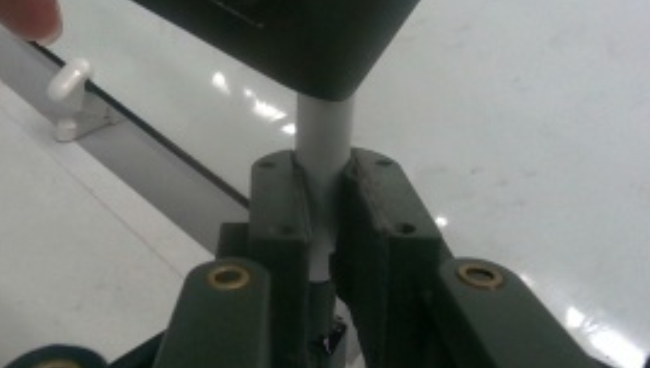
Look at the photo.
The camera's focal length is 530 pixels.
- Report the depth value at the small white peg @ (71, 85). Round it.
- 22 cm
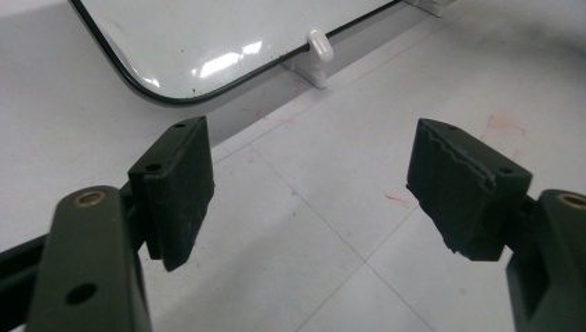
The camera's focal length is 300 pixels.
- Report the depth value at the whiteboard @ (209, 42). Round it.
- 16 cm
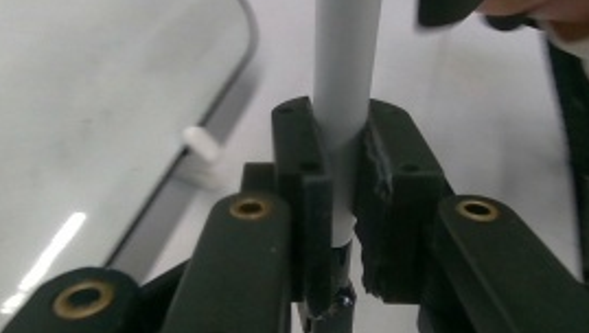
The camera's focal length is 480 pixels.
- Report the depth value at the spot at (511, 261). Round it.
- 7 cm
